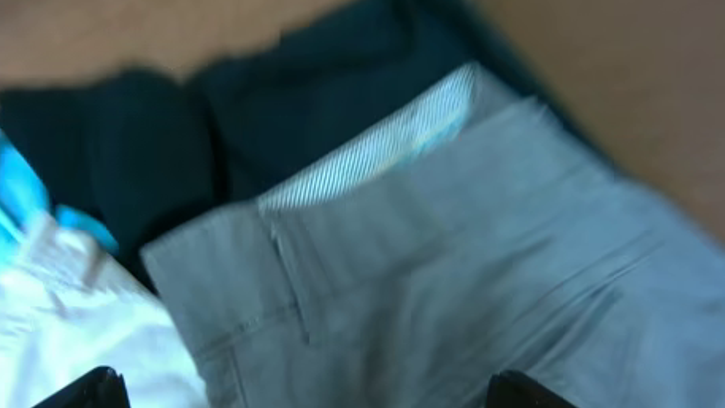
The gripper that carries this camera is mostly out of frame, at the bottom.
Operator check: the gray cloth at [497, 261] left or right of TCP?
Pretty sure it's right.

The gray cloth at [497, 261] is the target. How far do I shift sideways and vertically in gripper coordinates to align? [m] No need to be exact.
Move 0.09 m right and 0.05 m down.

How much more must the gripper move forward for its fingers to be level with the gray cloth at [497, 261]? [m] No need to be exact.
I'd say 0.14 m.

